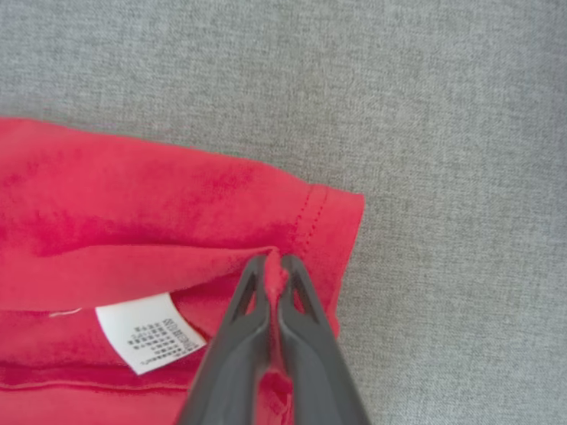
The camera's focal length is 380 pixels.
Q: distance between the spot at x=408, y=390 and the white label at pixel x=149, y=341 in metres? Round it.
Approximately 0.10 m
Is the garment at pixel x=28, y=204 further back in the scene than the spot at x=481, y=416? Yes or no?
No
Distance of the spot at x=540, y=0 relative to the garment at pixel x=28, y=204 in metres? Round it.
Approximately 0.20 m
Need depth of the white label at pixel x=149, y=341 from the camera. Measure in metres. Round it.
Approximately 0.12 m
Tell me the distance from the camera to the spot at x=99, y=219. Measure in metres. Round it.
Approximately 0.12 m
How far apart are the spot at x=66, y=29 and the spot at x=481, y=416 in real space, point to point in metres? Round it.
Approximately 0.21 m
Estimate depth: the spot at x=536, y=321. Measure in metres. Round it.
Approximately 0.14 m
